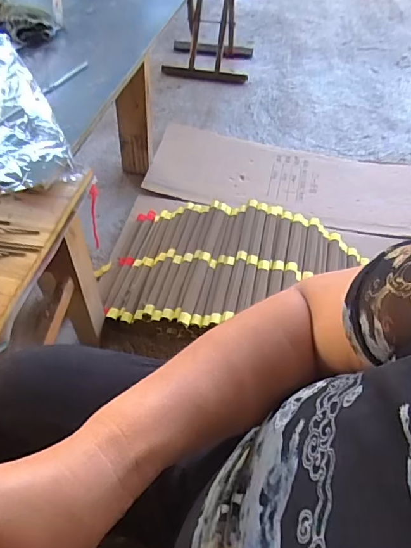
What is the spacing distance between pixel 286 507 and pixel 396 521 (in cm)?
5.9

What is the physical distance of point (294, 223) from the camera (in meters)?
0.94

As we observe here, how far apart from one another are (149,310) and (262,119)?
85.4 cm

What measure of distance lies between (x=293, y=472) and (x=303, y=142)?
4.089 feet

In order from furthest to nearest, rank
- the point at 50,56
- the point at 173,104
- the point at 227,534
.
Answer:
the point at 173,104
the point at 50,56
the point at 227,534

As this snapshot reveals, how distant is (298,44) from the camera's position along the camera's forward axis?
173.1 centimetres

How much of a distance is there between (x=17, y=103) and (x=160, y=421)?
0.57m

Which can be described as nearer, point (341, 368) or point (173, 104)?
point (341, 368)

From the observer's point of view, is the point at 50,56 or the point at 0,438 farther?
the point at 50,56

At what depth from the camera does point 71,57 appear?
2.488 ft

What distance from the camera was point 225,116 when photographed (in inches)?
56.14

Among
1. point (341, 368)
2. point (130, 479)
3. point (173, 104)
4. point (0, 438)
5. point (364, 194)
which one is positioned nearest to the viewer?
point (130, 479)

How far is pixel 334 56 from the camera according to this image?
165.5 centimetres

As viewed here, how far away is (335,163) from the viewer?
4.232 feet

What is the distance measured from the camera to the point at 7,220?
53.4 centimetres

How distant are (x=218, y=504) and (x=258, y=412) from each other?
102 mm

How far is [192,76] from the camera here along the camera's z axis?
4.989 feet

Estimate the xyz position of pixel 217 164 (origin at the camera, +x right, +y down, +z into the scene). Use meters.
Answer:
(0.032, -0.304, 1.225)

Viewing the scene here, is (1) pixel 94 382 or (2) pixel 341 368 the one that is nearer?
(2) pixel 341 368

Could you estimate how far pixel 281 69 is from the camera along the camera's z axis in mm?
1602

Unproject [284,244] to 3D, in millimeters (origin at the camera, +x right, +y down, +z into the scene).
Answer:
(167, -64, 957)

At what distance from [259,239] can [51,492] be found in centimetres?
79.3

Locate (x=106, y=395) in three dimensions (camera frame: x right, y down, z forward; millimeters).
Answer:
(-95, 115, 418)
